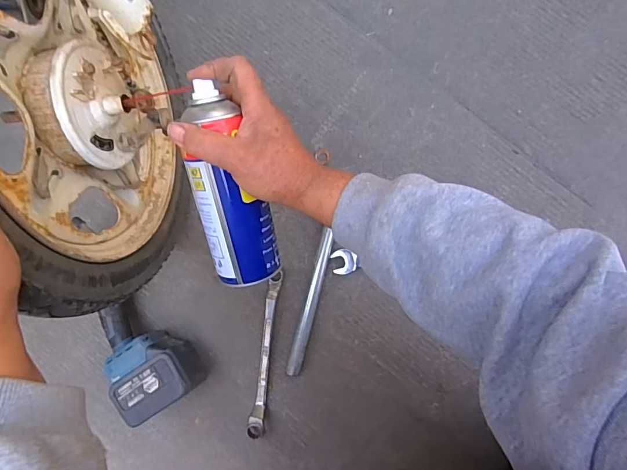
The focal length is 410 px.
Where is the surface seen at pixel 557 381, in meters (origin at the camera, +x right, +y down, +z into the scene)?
(0.130, 0.078, 0.217)

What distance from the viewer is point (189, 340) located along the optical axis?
630 mm

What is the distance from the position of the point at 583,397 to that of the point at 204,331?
0.528 metres

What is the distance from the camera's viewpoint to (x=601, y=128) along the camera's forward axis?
0.586 metres

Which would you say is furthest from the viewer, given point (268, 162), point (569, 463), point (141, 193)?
point (141, 193)

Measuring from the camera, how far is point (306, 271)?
0.616 m

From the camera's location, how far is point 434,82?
1.988 feet

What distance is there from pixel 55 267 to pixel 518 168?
590mm

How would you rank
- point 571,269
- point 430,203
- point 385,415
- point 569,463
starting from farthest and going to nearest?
point 385,415 > point 430,203 > point 571,269 > point 569,463

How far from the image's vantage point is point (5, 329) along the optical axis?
0.890ft

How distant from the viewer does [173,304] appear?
635 mm

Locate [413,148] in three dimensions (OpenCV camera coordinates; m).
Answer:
(0.149, -0.129, 0.609)

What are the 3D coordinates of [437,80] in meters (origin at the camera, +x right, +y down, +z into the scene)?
(0.183, -0.229, 0.606)

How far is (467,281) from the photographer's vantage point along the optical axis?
27.2 centimetres

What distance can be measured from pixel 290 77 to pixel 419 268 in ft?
1.446

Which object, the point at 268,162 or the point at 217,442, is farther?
the point at 217,442

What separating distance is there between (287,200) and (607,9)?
1.919ft

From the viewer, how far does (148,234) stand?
1.669 feet

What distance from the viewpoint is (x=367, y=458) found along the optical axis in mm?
608

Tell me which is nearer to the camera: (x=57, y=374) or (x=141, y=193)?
(x=141, y=193)

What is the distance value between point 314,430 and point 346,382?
8.7cm

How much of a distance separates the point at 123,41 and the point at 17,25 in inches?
3.30

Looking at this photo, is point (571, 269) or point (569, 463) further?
point (571, 269)
